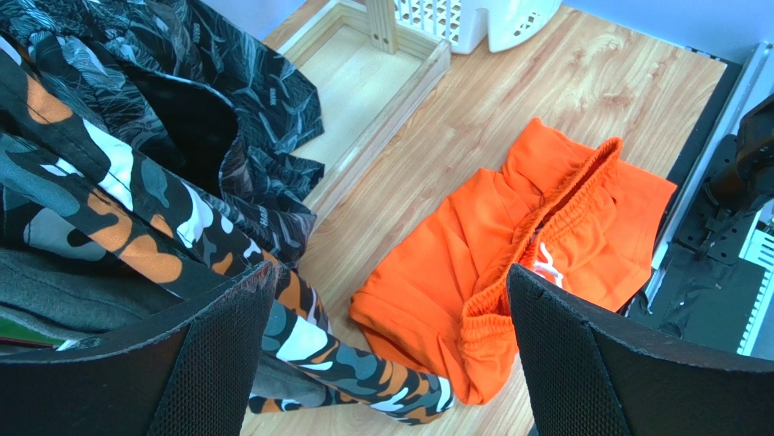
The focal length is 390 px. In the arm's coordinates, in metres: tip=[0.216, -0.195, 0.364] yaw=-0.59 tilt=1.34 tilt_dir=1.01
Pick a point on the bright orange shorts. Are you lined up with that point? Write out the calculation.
Bright orange shorts: at (557, 214)
Where the gripper would land, going straight down: (422, 370)
Error right in the picture ≈ 0.163 m
Error up in the picture ≈ 0.163 m
Picture right, in the arm's axes = (cos(yaw), sin(yaw)) = (cos(-0.59), sin(-0.59)) = (0.831, -0.556)
Picture up, in the arm's axes = (-sin(yaw), cos(yaw)) = (0.556, 0.831)
Move = error right · picture right + error up · picture up = 0.163 · (0.831, -0.556) + 0.163 · (0.556, 0.831) = (0.226, 0.045) m
New position = tip + move = (0.216, -0.195) + (0.226, 0.045) = (0.442, -0.150) m
Length of the move = √(0.226² + 0.045²) = 0.230 m
Lined up (within 0.02 m)? 0.230 ≥ 0.02, so no
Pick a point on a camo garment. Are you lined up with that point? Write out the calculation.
Camo garment: at (74, 171)
Where the gripper would land, going straight down: (422, 370)
Error right in the picture ≈ -0.119 m
Error up in the picture ≈ 0.032 m
Picture right, in the arm's axes = (cos(yaw), sin(yaw)) = (cos(-0.59), sin(-0.59)) = (0.831, -0.556)
Picture up, in the arm's axes = (-sin(yaw), cos(yaw)) = (0.556, 0.831)
Move = error right · picture right + error up · picture up = -0.119 · (0.831, -0.556) + 0.032 · (0.556, 0.831) = (-0.081, 0.093) m
New position = tip + move = (0.216, -0.195) + (-0.081, 0.093) = (0.135, -0.102) m
Length of the move = √((-0.081)² + 0.093²) = 0.123 m
Lined up (within 0.02 m)? 0.123 ≥ 0.02, so no
